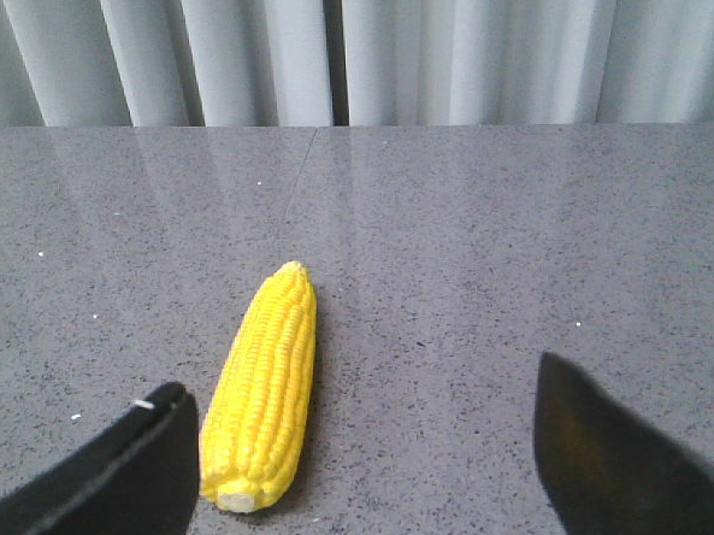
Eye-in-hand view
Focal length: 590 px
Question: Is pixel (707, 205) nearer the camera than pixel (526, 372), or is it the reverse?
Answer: Pixel (526, 372).

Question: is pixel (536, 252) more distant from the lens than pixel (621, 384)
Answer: Yep.

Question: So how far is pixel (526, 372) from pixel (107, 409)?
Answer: 25.2cm.

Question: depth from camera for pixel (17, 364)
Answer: 38.8cm.

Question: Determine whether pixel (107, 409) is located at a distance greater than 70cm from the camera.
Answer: Nope.

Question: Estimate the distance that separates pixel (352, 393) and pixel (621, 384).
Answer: 15.9cm.

